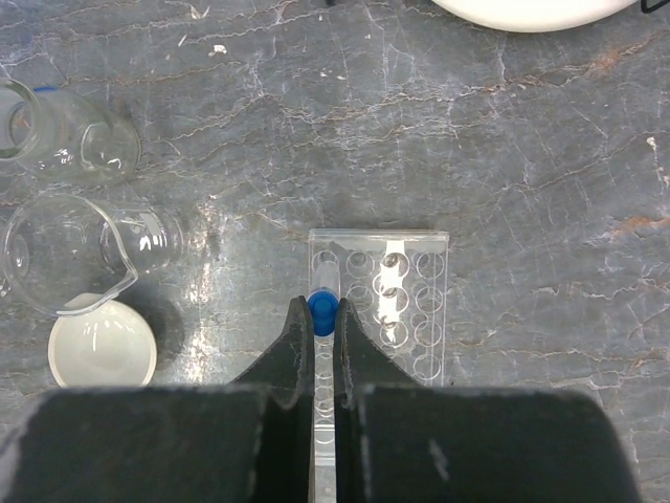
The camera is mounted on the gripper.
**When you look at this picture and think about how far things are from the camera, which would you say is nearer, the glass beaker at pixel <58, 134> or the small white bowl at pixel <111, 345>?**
the glass beaker

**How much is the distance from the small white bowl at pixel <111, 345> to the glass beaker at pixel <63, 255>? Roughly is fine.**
7 cm

